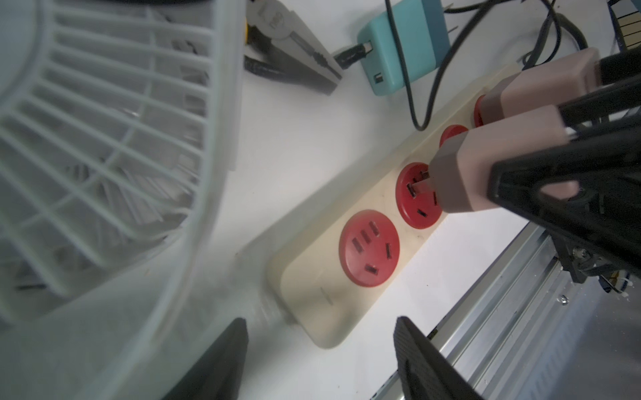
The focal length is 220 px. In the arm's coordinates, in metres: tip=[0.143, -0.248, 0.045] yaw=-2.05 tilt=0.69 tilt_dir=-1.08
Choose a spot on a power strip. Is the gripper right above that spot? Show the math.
Power strip: at (312, 287)
Spot straight below the gripper: (311, 317)
Offset right in the picture ≈ 0.001 m
Offset up in the picture ≈ 0.012 m
Picture right, in the arm's axes = (cos(yaw), sin(yaw)) = (cos(-2.05), sin(-2.05)) = (-0.461, -0.887)
Picture up, in the arm's axes = (-sin(yaw), cos(yaw)) = (0.887, -0.461)
Move = offset right × picture right + offset up × picture up = 0.001 × (-0.461, -0.887) + 0.012 × (0.887, -0.461) = (0.010, -0.006) m
Goal = tip + move = (0.143, -0.248) + (0.010, -0.006) = (0.153, -0.254) m
Distance to move = √(0.010² + (-0.006)²) = 0.012 m
Lined up (within 0.02 m)? 0.012 < 0.02, so yes
